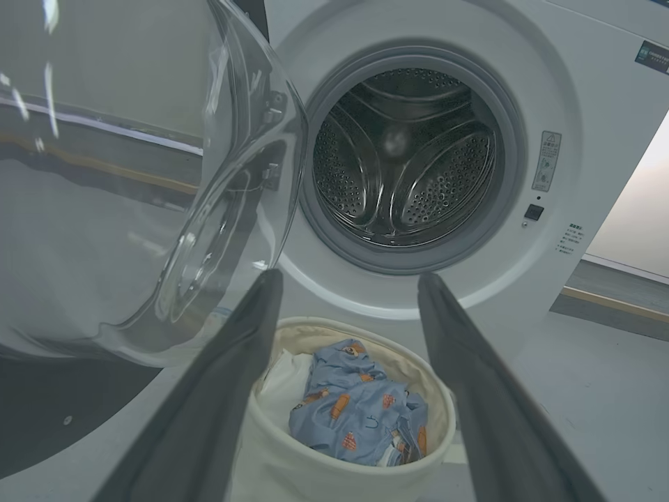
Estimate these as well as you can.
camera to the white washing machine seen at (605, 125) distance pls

15.5 inches

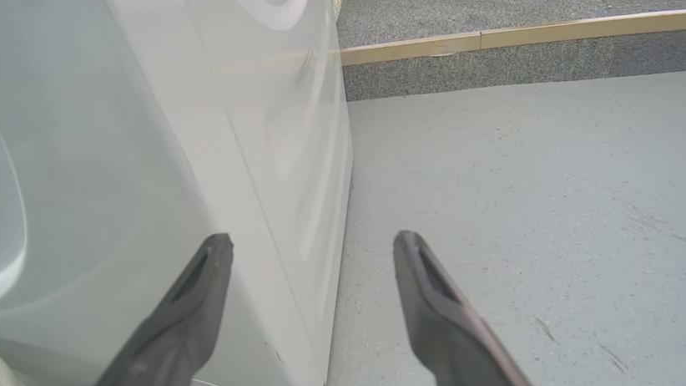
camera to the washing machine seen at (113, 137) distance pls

5.8 inches

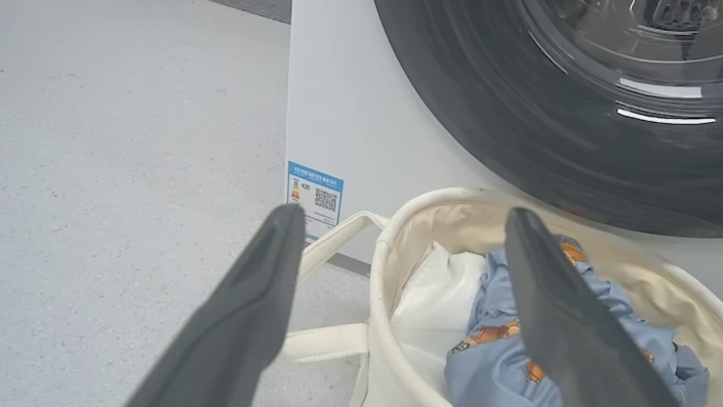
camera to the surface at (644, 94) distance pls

14.7 inches

